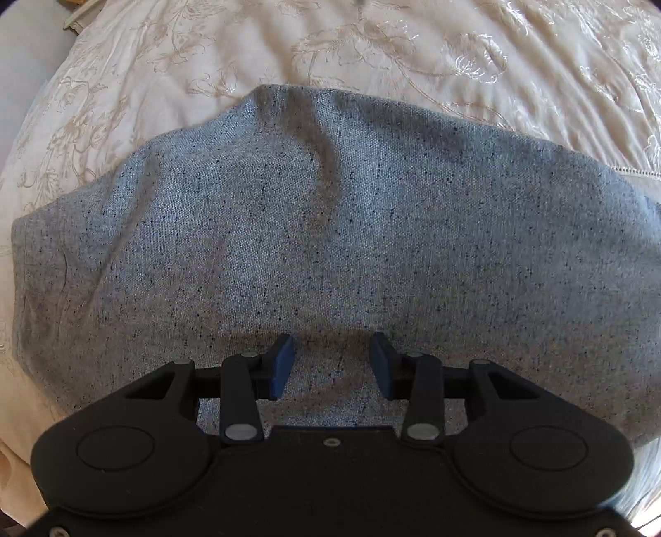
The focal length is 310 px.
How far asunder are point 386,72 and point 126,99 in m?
0.246

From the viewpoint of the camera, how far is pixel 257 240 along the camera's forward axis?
0.158 m

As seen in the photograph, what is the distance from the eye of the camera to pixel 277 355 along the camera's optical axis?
0.112m

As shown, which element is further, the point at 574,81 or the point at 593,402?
the point at 574,81

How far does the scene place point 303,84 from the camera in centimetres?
18.6

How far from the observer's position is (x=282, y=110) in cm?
17.4

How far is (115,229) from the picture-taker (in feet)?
0.539

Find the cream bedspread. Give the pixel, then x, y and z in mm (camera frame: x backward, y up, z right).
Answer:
(412,53), at (-181, 158, 50)

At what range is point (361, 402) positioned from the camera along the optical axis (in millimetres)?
142

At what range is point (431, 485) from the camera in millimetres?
45

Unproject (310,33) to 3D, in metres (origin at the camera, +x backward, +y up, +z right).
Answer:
(-0.195, 0.192, -0.028)

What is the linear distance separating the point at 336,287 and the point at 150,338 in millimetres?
115

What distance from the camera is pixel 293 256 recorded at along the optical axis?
0.509 ft

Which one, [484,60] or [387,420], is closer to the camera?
[387,420]

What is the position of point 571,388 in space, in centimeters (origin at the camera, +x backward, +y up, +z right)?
(-13.0, -6.6, 12.8)

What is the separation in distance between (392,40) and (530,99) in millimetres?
112

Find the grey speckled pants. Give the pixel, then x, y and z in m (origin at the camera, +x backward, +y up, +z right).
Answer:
[331,231], at (-0.154, 0.020, -0.006)

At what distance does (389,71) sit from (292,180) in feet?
0.363
